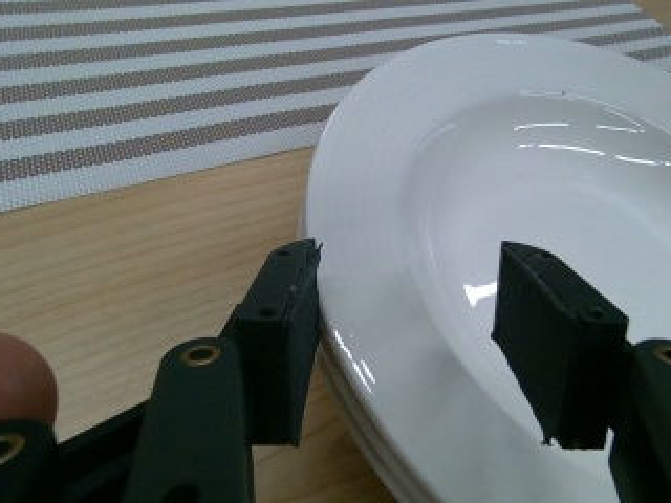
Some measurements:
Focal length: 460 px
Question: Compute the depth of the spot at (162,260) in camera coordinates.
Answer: 16.7 cm.

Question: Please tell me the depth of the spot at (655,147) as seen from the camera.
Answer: 18.0 cm.

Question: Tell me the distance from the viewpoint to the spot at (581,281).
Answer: 7.7 cm.

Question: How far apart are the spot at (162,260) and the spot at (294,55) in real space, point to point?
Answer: 14.2 cm.

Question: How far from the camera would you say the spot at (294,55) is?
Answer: 24.8 cm.

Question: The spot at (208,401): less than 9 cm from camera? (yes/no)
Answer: Yes.

